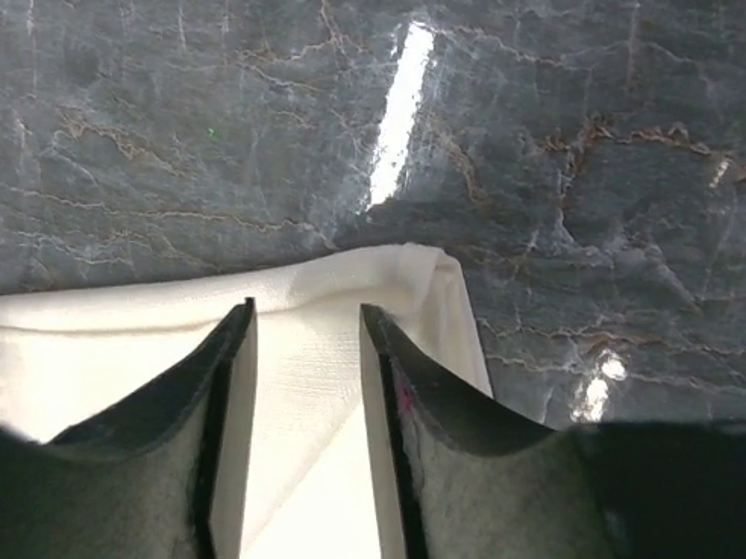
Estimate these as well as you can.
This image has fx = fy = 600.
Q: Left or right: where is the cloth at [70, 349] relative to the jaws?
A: left
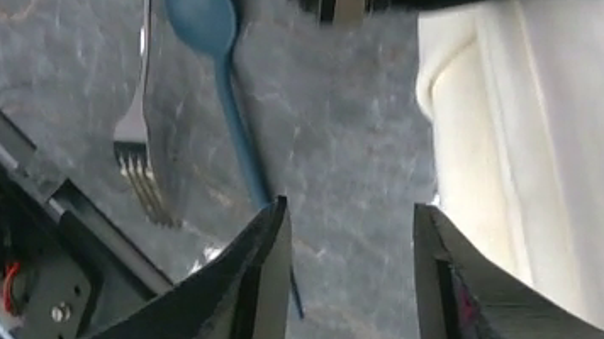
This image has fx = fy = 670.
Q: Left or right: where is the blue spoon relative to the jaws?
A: left
